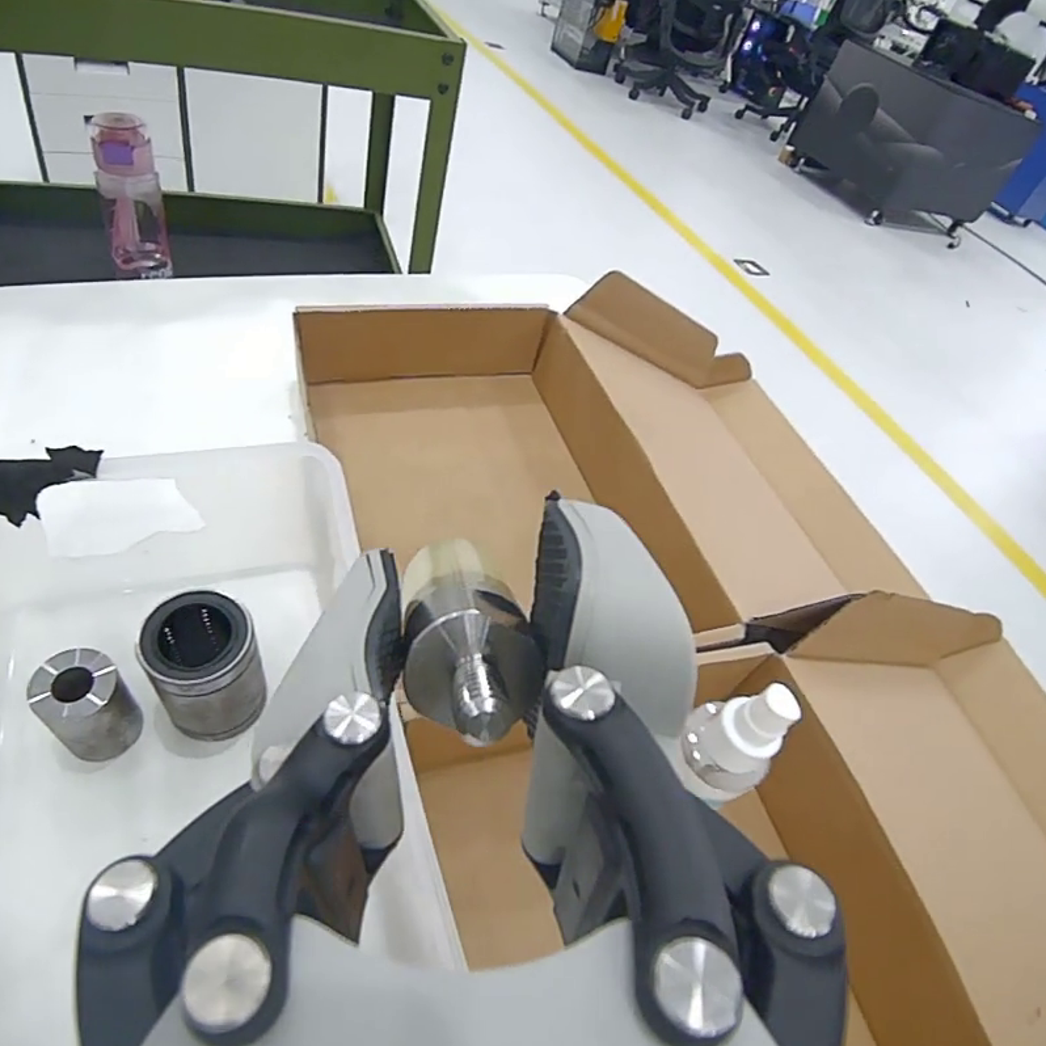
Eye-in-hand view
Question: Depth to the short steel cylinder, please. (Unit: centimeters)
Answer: 28.2 centimetres

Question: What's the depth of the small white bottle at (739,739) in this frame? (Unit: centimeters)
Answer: 25.4 centimetres

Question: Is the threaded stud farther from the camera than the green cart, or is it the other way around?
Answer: the green cart

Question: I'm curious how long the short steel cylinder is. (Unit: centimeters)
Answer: 6.1 centimetres

